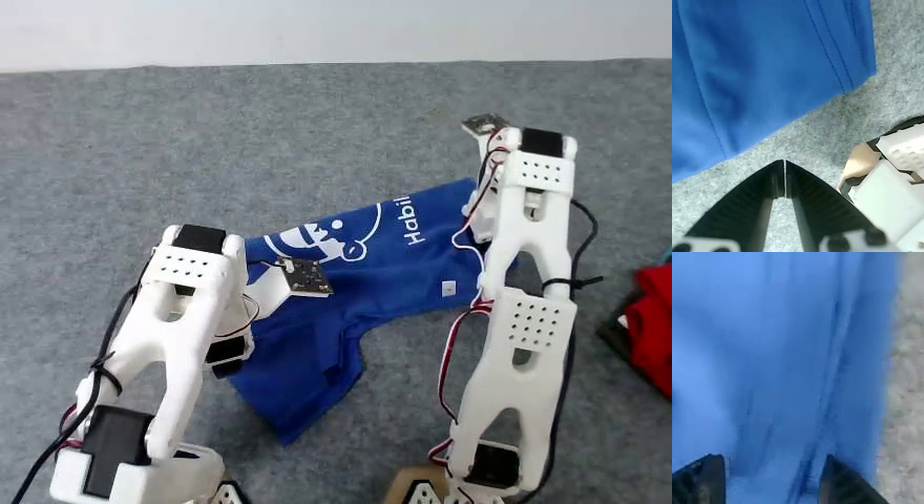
### Is the point at (828, 343) more than 3 in from where the picture was taken?
(1) No
(2) Yes
2

### The point at (864, 461): less than 3.2 in from camera?
(1) No
(2) Yes
1

### Please identify which of the point at (791, 482) and the point at (802, 276) is nearest the camera.
(1) the point at (802, 276)
(2) the point at (791, 482)
1

### What is the direct line distance between the point at (864, 461) and the point at (697, 463)?
(1) 0.6 in
(2) 1.7 in
(3) 1.2 in
(4) 0.8 in
2

### is the point at (850, 313) closer than 9 in to the camera
(1) No
(2) Yes
2

### Estimate the distance from the camera to the point at (697, 463).
(1) 4.7 in
(2) 2.5 in
1

### how far away is the point at (850, 313) from the point at (802, 276)
0.5 in

### Tell me if the point at (755, 371) is nearer to the camera than 3 in.
(1) Yes
(2) No
2

